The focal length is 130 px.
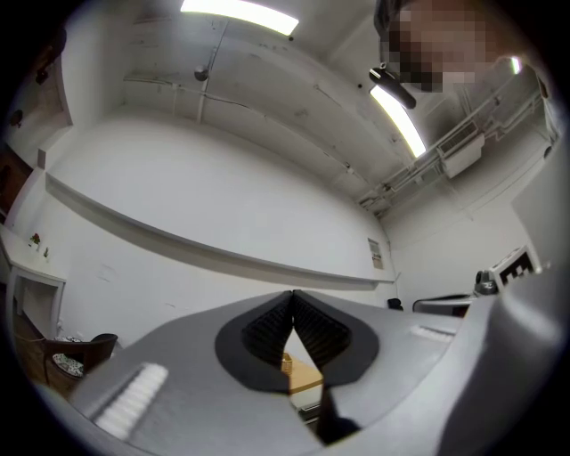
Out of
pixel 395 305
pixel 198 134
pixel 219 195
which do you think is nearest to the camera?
pixel 219 195

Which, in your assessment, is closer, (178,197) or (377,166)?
(178,197)

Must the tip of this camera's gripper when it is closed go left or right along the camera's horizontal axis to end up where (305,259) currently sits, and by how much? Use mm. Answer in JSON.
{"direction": "right", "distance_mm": 179}

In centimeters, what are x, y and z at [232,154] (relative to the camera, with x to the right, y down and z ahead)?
(-65.1, -86.7, 142.0)

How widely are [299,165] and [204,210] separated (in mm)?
1611

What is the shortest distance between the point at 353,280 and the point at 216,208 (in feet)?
6.332

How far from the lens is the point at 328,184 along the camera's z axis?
89.22 inches

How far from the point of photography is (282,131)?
1.586 metres

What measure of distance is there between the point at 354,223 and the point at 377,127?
1.575m

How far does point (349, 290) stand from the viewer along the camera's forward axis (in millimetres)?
1625

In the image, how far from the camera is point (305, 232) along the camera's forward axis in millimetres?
1438

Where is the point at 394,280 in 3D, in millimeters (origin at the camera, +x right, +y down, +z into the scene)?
(2159, 1077, 2147)

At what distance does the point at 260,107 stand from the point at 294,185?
115.8 cm

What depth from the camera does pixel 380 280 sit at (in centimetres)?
185.4

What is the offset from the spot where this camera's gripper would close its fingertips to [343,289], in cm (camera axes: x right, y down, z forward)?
(72.6, 76.3, 146.6)

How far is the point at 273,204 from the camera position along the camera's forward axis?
4.580 ft

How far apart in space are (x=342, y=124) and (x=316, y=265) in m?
1.956

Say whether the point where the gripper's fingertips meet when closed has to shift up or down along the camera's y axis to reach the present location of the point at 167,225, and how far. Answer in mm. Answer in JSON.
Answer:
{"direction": "up", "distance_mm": 64}

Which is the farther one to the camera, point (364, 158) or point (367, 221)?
point (367, 221)

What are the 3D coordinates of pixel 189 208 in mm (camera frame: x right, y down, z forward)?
(-771, -145, 922)

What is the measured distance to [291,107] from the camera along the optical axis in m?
1.441

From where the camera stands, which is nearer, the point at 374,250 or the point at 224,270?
the point at 224,270

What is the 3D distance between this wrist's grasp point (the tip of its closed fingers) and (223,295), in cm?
106.7

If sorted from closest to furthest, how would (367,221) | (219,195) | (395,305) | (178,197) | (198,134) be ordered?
(178,197) < (219,195) < (198,134) < (395,305) < (367,221)

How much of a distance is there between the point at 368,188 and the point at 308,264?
79.51 inches

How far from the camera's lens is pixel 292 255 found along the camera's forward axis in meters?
1.228

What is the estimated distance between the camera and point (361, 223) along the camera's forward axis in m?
2.285
